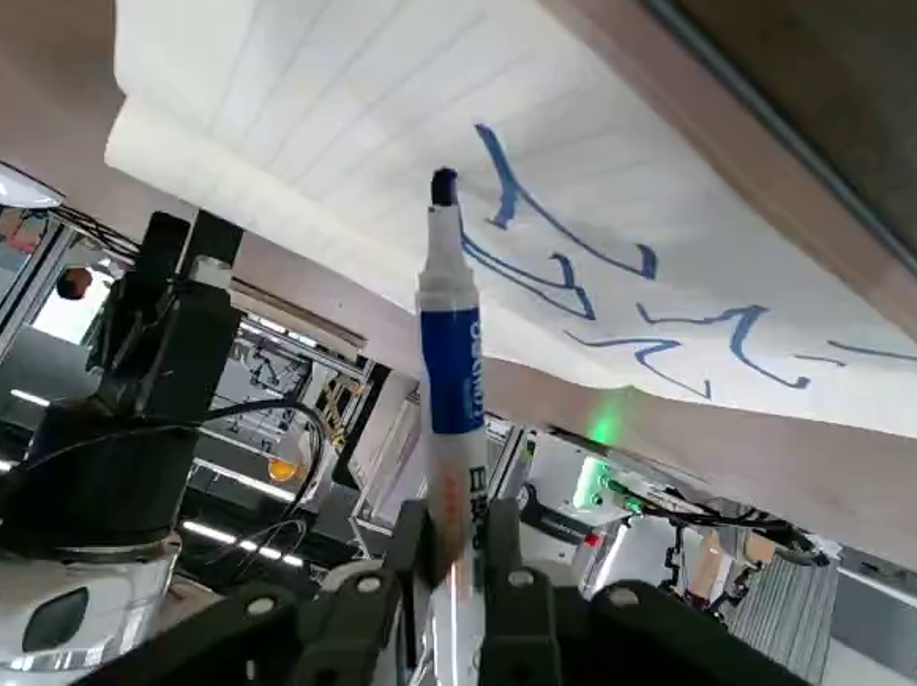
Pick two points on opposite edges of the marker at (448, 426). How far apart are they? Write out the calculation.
True size ~ 1.3 cm
Edge pixels: (422, 428), (483, 425)
Size in pixels = sqrt((483 - 422)**2 + (428 - 425)**2) = 61 px
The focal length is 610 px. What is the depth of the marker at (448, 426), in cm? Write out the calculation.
Distance from the camera = focal length * true size / size in pixels = 610 * 1.3 / 61 = 13.0 cm
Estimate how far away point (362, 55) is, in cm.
9.6
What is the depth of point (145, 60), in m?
0.136
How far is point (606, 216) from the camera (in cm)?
11.8
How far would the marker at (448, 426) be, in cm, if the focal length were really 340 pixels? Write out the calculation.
Distance from the camera = focal length * true size / size in pixels = 340 * 1.3 / 61 = 7.2 cm
